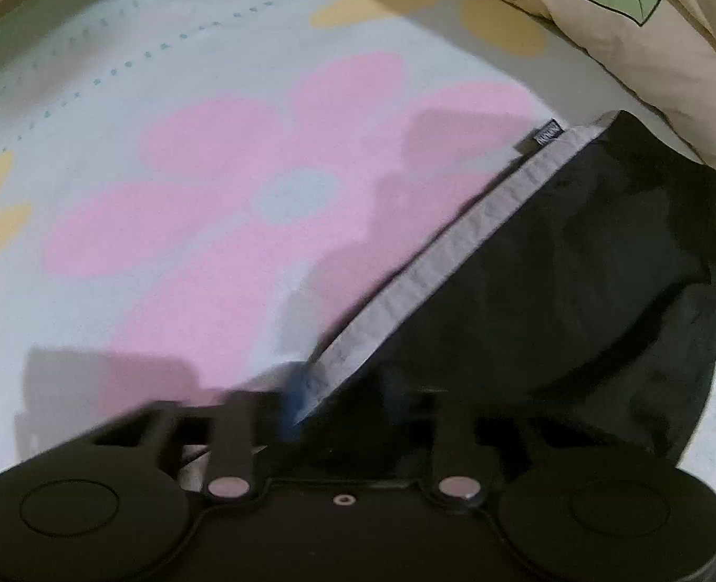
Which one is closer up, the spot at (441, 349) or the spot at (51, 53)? The spot at (441, 349).
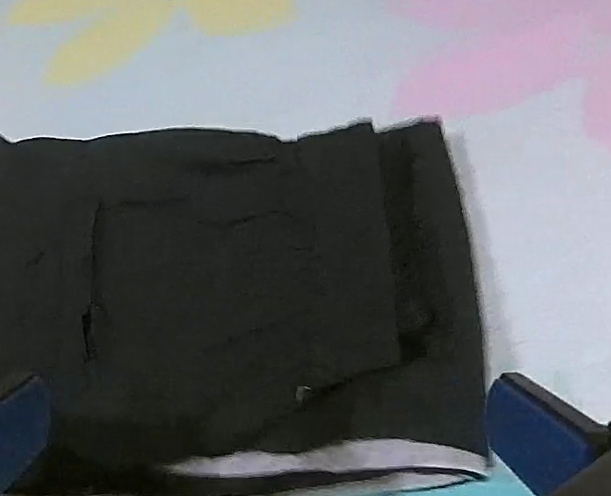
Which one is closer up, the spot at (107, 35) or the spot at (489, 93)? The spot at (489, 93).
